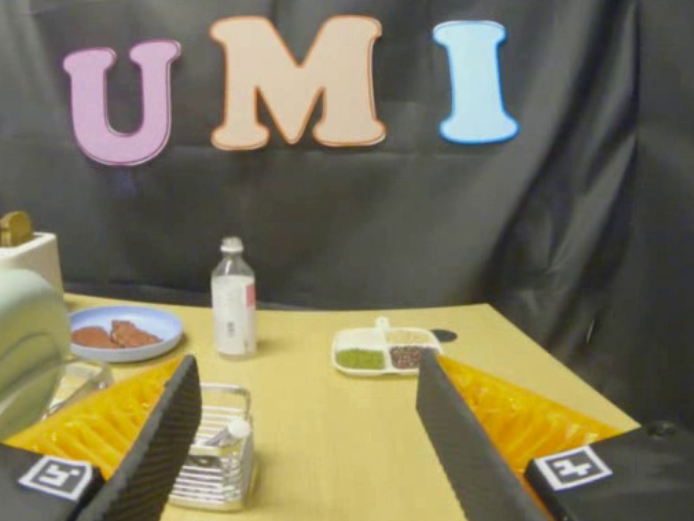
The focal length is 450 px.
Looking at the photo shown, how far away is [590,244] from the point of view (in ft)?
2.921

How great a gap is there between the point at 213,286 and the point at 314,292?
395 millimetres

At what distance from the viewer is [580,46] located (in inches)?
31.74

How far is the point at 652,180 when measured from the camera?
2.743ft

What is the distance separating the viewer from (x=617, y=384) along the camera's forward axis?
35.76 inches

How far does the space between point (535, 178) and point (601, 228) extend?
21.0cm

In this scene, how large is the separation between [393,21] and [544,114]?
402mm

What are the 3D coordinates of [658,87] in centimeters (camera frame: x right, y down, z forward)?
(73.1, -40.8, 77.5)

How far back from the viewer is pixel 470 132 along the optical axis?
34.69 inches

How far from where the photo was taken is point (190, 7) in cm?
79.1

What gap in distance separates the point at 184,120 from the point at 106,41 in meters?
0.308

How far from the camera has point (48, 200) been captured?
901mm

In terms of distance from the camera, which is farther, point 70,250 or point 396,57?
point 70,250

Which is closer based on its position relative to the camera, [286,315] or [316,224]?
[286,315]

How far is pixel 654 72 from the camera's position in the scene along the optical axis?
0.777 meters

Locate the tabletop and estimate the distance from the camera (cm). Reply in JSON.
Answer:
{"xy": [333, 512], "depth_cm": 32.2}

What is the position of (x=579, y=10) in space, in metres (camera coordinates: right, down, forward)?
(0.568, -0.637, 0.795)

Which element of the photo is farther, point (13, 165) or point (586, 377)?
point (586, 377)
